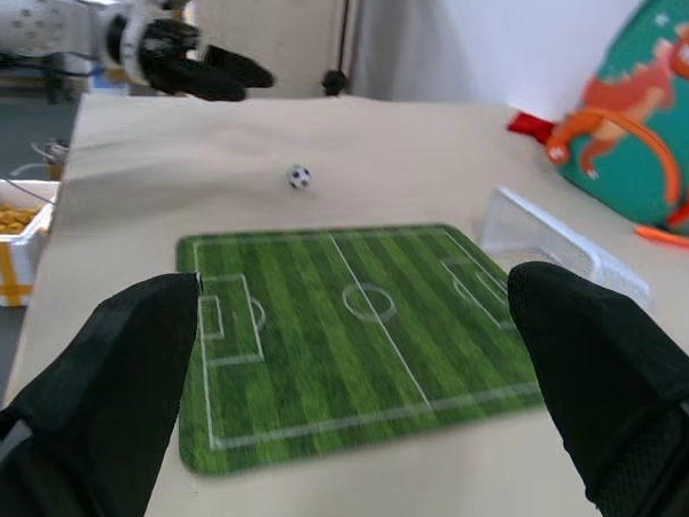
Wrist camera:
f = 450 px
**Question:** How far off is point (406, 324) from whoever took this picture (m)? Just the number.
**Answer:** 0.28

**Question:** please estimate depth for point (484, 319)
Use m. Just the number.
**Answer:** 0.29

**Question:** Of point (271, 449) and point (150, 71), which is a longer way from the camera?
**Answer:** point (150, 71)

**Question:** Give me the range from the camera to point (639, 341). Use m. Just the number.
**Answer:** 0.07

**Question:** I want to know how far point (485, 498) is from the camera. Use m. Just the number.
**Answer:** 0.18

